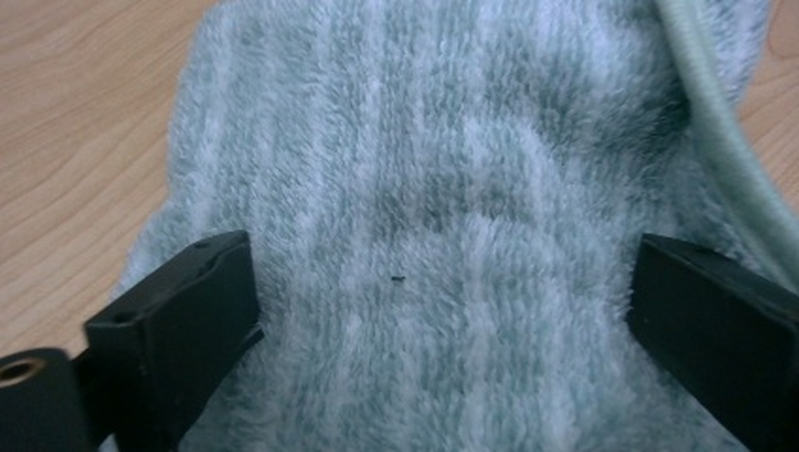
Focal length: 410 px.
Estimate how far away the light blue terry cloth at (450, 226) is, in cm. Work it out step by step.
True size ≈ 13.2 cm
Opposite edges: (146, 226), (737, 226)
Size in pixels = 737 − 146 = 591 px
Depth = focal length × true size / size in pixels = 410 × 13.2 / 591 = 9.2 cm
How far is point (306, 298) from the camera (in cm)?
8.8
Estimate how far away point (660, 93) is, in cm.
8.8
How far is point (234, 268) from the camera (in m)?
0.08
